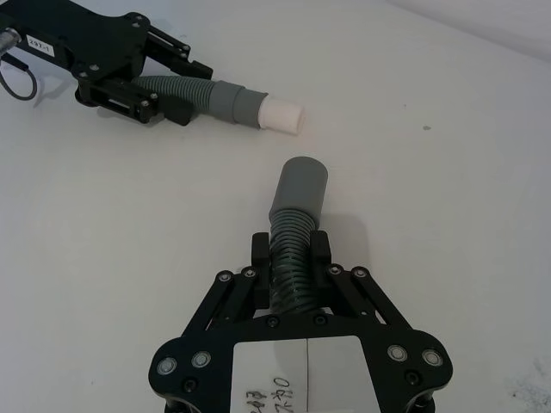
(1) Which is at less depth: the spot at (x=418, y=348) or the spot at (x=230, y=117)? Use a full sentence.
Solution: The nearer to the camera, of the spot at (x=418, y=348) and the spot at (x=230, y=117), is the spot at (x=418, y=348).
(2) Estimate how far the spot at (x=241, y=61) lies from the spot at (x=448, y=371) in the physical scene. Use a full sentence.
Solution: The real-world distance between the spot at (x=448, y=371) and the spot at (x=241, y=61) is approximately 0.289 m.
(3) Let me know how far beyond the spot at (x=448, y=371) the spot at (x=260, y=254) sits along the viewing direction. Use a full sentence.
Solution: In this image, the spot at (x=260, y=254) is behind the spot at (x=448, y=371) by roughly 0.063 m.
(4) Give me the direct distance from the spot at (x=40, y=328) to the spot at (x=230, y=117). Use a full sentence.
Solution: The straight-line distance between the spot at (x=40, y=328) and the spot at (x=230, y=117) is 0.173 m.
